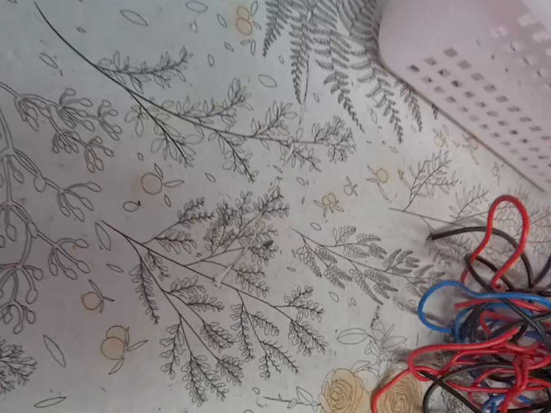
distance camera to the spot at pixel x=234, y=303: 20.1 cm
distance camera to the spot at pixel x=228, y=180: 21.4 cm
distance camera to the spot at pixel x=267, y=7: 24.6 cm
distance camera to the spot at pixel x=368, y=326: 23.2 cm
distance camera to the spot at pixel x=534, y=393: 26.3 cm
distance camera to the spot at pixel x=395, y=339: 23.9 cm
